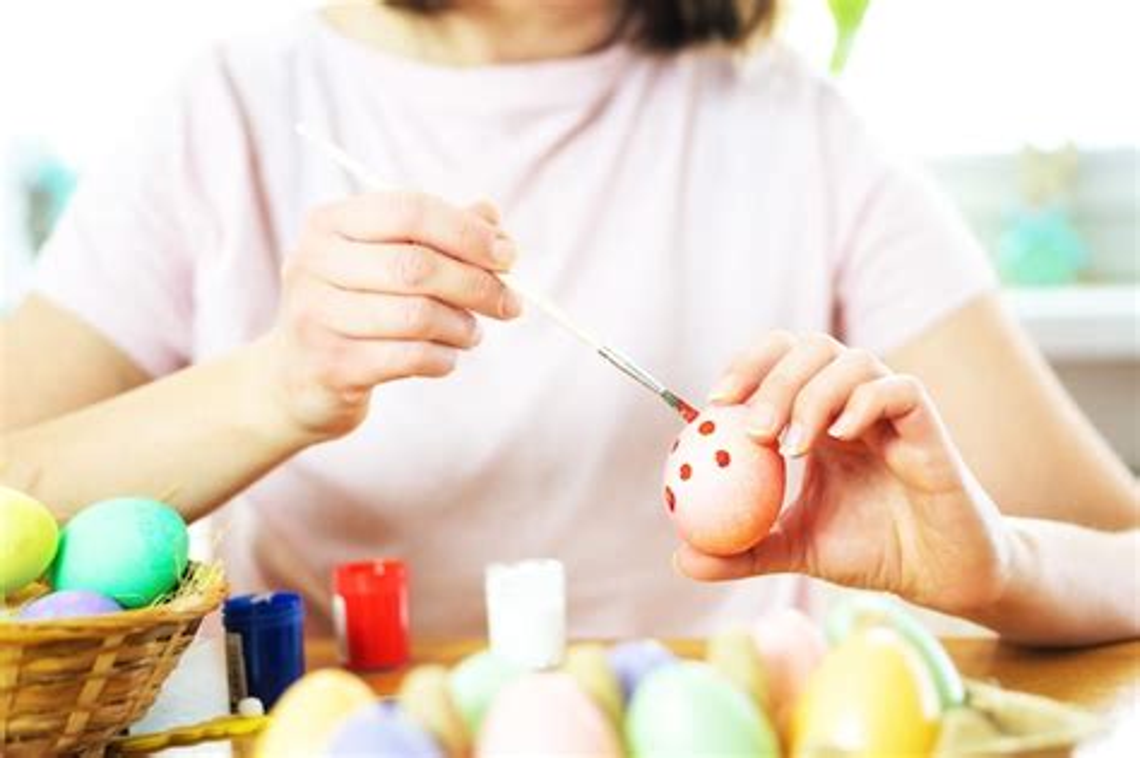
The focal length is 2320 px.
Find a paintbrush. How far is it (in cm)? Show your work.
Position in the image: (513, 282)
Endpoints: (297, 128), (696, 412)
Apparent size = √((696 - 297)² + (412 - 128)²) = 490 px
Real size ≈ 19.0 cm
Depth = focal length · real size / apparent size = 2320 · 19.0 / 490 = 90.0 cm
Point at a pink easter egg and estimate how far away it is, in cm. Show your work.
Position in the image: (722, 482)
Endpoints: (717, 407), (729, 554)
Apparent size = √((729 - 717)² + (554 - 407)²) = 147 px
Real size ≈ 5.3 cm
Depth = focal length · real size / apparent size = 2320 · 5.3 / 147 = 83.6 cm
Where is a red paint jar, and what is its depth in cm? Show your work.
Position in the image: (371, 614)
Endpoints: (369, 561), (373, 667)
Apparent size = √((373 - 369)² + (667 - 561)²) = 106 px
Real size ≈ 4.5 cm
Depth = focal length · real size / apparent size = 2320 · 4.5 / 106 = 98.5 cm
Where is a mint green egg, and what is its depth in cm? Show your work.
Position in the image: (123, 552)
Endpoints: (51, 566), (188, 542)
Apparent size = √((188 - 51)² + (566 - 542)²) = 139 px
Real size ≈ 5.1 cm
Depth = focal length · real size / apparent size = 2320 · 5.1 / 139 = 85.1 cm
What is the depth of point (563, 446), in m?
1.218
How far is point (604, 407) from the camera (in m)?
1.214
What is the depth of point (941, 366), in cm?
114.8
